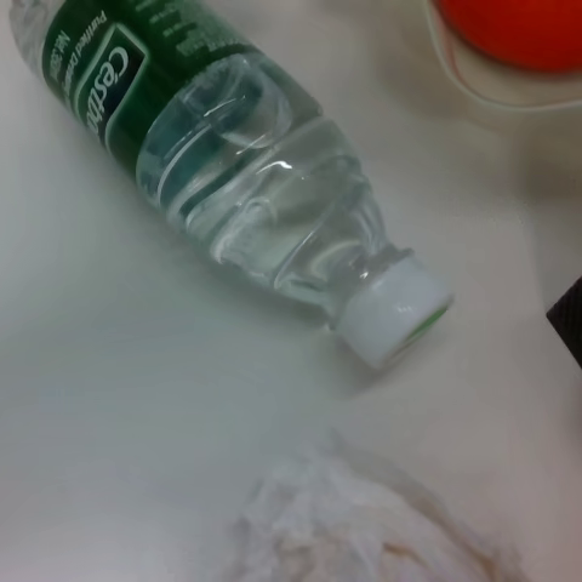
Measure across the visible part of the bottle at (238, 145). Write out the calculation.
True size ≈ 5.6 cm
Edge pixels: (167, 217), (299, 85)
Size in pixels = √((299 - 167)² + (217 - 85)²) = 187 px
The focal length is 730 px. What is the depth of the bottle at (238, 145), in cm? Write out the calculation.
Distance from the camera = focal length · true size / size in pixels = 730 · 5.6 / 187 = 21.9 cm
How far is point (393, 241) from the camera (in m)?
0.260
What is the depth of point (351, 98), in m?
0.288
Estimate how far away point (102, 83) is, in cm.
22.8
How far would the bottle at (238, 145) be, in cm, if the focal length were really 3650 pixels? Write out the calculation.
Distance from the camera = focal length · true size / size in pixels = 3650 · 5.6 / 187 = 109.3 cm
